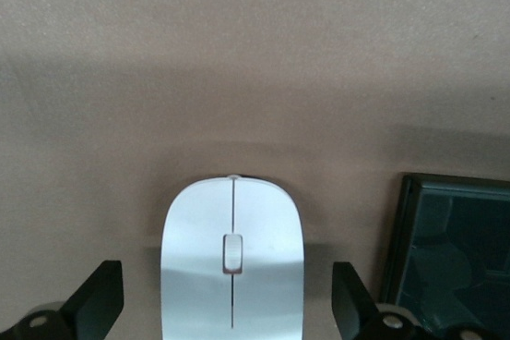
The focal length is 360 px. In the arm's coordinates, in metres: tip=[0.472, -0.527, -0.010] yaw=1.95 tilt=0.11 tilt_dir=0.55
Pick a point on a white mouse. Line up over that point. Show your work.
White mouse: at (233, 273)
Going straight down, the gripper lands at: (227, 283)
Offset right in the picture ≈ 0.004 m
Offset up in the picture ≈ 0.022 m
Picture right, in the arm's axes = (cos(yaw), sin(yaw)) = (cos(1.95), sin(1.95)) = (-0.370, 0.929)
Picture up, in the arm's axes = (-sin(yaw), cos(yaw)) = (-0.929, -0.370)
Move = offset right × picture right + offset up × picture up = 0.004 × (-0.370, 0.929) + 0.022 × (-0.929, -0.370) = (-0.022, -0.004) m
New position = tip + move = (0.472, -0.527) + (-0.022, -0.004) = (0.450, -0.531) m
Length of the move = √((-0.022)² + (-0.004)²) = 0.022 m
Lined up already (within 0.02 m)? 0.022 ≥ 0.02, so no
